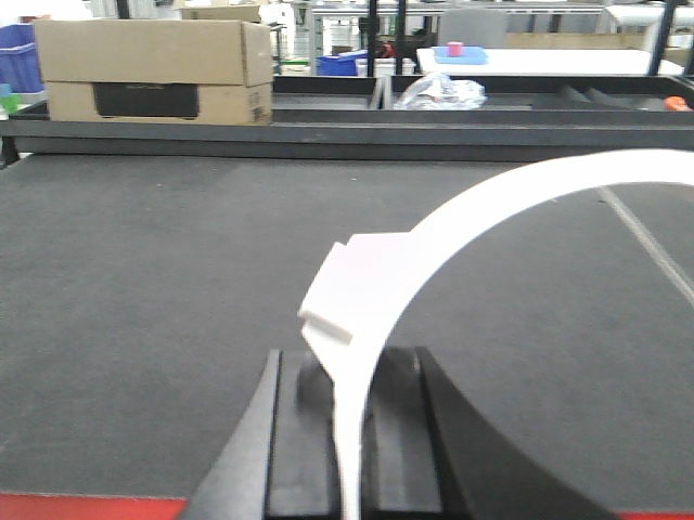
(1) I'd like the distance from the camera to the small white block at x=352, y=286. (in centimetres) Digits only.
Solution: 12.8
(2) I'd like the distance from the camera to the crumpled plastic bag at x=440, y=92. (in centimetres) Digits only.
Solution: 184.9
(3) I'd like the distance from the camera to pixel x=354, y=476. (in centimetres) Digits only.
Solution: 8.1
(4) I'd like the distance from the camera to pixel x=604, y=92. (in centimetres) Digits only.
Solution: 196.5
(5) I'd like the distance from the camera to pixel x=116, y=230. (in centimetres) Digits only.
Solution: 93.8
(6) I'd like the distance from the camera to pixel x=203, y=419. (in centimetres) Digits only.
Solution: 52.4
